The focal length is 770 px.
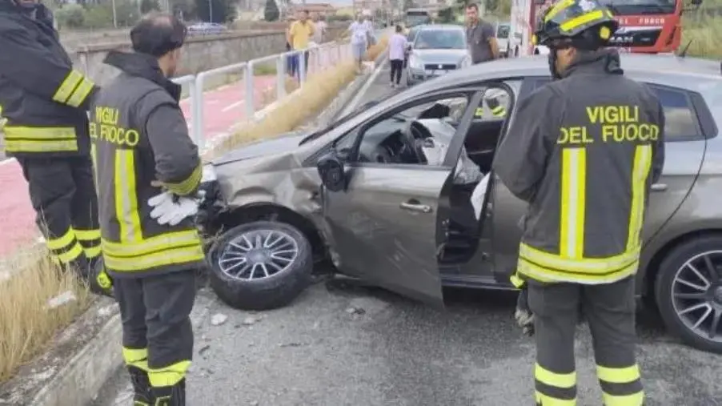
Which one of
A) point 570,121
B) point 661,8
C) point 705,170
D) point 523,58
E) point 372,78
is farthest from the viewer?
point 372,78

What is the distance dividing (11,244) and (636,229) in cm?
465

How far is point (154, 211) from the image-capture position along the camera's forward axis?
3131mm

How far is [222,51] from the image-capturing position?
39.4 meters

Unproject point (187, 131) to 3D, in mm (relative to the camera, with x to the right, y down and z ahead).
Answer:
(-698, -287, 3094)

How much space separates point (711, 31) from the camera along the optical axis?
869 inches

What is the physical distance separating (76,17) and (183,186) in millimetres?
69096

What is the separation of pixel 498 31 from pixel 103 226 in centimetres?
3146

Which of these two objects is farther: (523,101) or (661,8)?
(661,8)

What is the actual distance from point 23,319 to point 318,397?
1.48 m

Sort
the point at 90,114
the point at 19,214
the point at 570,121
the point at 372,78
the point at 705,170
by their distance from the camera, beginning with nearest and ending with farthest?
the point at 570,121 → the point at 90,114 → the point at 705,170 → the point at 19,214 → the point at 372,78

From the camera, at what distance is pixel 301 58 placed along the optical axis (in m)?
16.1

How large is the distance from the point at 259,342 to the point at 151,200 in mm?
1567

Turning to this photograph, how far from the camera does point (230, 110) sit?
38.2 ft

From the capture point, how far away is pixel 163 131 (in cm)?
295

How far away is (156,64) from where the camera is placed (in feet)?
9.98

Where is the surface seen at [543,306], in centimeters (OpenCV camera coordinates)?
(70, 40, 295)

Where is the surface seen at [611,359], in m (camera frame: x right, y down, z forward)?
(0.97, 0.61, 2.97)

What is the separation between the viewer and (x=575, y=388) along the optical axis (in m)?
3.03

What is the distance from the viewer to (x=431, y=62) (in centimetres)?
1888

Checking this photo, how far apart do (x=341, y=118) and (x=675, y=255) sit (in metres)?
2.23

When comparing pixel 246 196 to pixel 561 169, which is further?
pixel 246 196

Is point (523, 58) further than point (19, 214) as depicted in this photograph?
No
